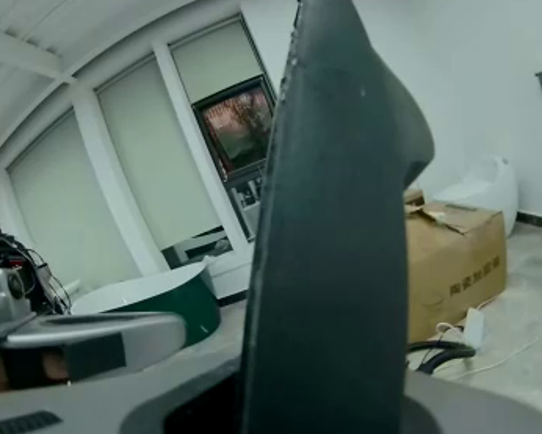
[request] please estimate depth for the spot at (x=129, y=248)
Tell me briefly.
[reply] The spot at (x=129, y=248) is at a depth of 2.114 meters.
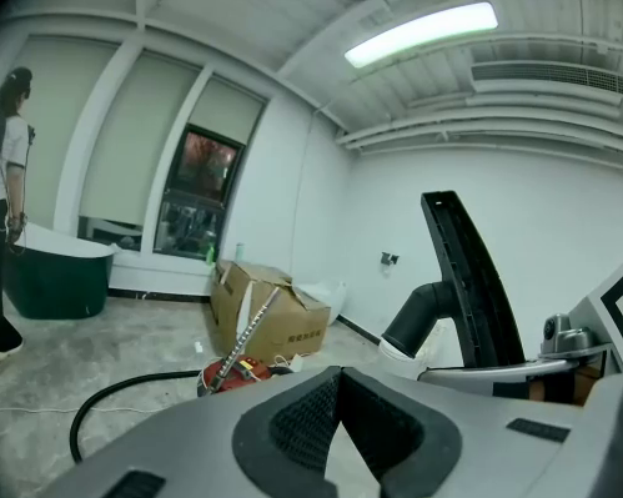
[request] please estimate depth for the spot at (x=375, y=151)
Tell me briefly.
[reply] The spot at (x=375, y=151) is at a depth of 2.510 meters.
